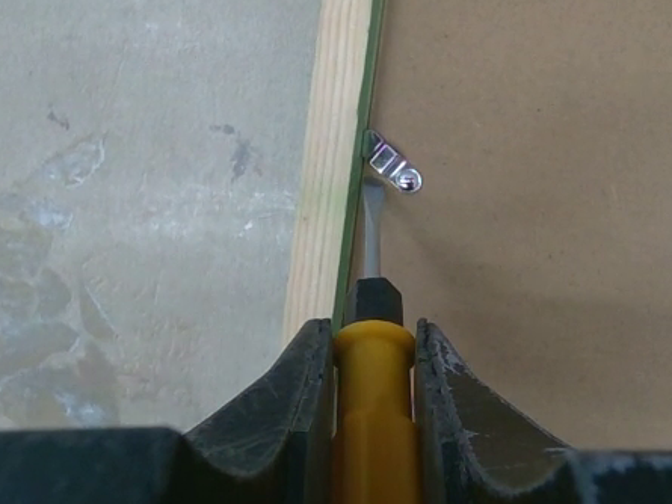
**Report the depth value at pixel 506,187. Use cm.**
roughly 18.1 centimeters

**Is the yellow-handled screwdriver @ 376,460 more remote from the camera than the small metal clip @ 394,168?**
no

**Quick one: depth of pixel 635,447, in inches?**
roughly 7.0 inches

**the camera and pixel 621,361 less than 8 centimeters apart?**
no

